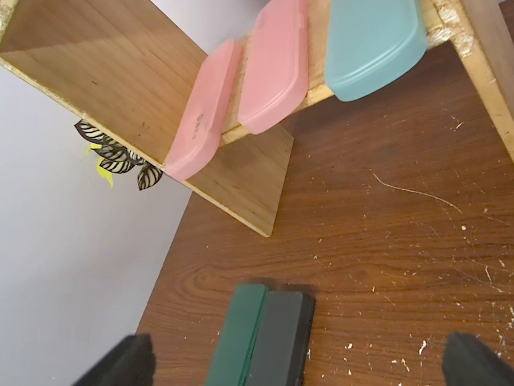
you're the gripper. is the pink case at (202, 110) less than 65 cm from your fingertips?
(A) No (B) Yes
(B) Yes
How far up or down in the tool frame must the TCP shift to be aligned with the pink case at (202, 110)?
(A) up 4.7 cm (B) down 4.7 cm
(B) down 4.7 cm
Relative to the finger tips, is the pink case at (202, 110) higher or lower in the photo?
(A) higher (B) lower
(A) higher
